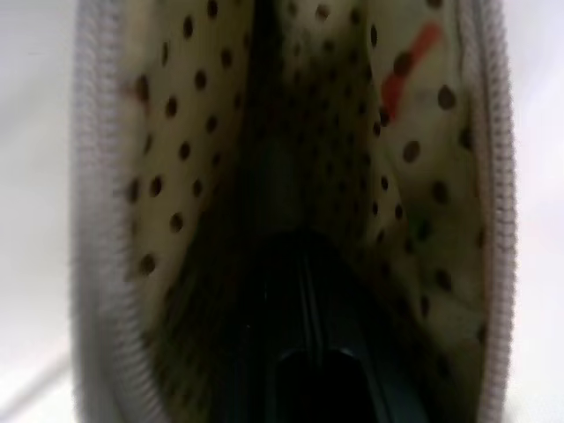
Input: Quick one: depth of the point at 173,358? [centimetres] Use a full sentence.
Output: Along the camera's viewing axis, the point at 173,358 is 6.3 centimetres out.
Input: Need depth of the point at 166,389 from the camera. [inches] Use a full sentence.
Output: From the lens, the point at 166,389 is about 2.4 inches away.
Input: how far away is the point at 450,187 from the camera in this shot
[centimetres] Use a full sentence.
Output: From the lens, the point at 450,187 is about 6.0 centimetres away.
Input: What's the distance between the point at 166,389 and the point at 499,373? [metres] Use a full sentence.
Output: The point at 166,389 and the point at 499,373 are 0.055 metres apart.
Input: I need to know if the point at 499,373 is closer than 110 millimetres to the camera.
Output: Yes.
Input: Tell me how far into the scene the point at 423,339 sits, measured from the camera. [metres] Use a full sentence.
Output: The distance from the camera to the point at 423,339 is 0.064 metres.
